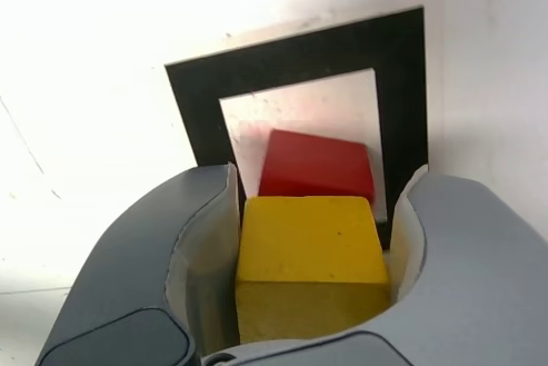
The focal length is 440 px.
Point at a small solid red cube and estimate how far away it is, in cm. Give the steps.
Position in the image: (305, 165)
Opposite edges: (265, 162), (369, 168)
Apparent size = √((369 − 265)² + (168 − 162)²) = 104 px
True size ≈ 3.9 cm
Depth = focal length × true size / apparent size = 440 × 3.9 / 104 = 16.5 cm
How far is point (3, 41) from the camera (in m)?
0.177
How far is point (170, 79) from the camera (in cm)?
17.6
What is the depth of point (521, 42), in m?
0.150
